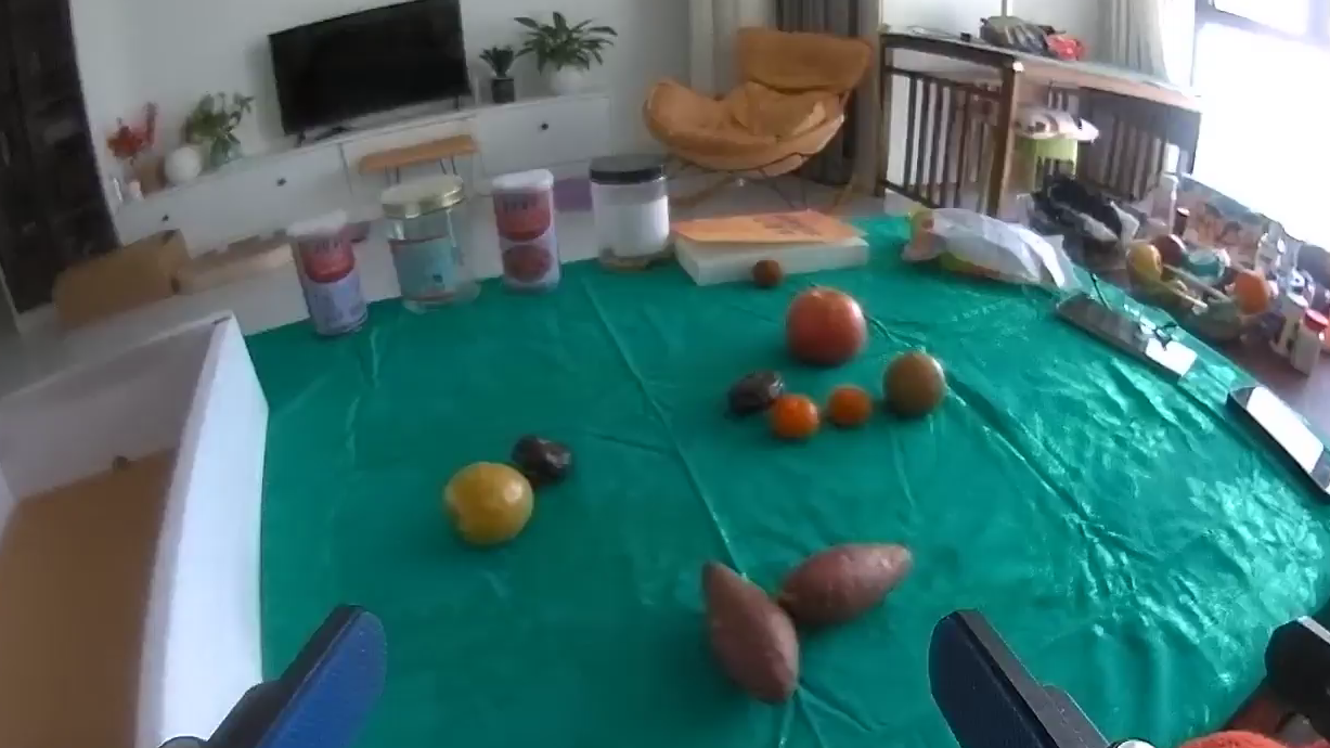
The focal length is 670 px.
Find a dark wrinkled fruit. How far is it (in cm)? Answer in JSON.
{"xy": [543, 461], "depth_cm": 42.2}
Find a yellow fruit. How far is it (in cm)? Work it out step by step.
Pixel: (489, 500)
Edges: (444, 504), (532, 504)
Size in pixels = 532 - 444 = 88 px
Real size: about 5.2 cm
Distance from the camera = focal length * real size / size in pixels = 670 * 5.2 / 88 = 39.6 cm
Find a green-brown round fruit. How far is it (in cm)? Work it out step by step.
Pixel: (911, 377)
Edges: (910, 351), (919, 417)
Size in pixels = sqrt((919 - 910)^2 + (417 - 351)^2) = 67 px
Real size: about 4.9 cm
Distance from the camera = focal length * real size / size in pixels = 670 * 4.9 / 67 = 49.0 cm
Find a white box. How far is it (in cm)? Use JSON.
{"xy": [194, 568], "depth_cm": 26.3}
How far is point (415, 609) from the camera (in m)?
0.351
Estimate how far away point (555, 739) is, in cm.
28.5
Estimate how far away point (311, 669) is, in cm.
8.6
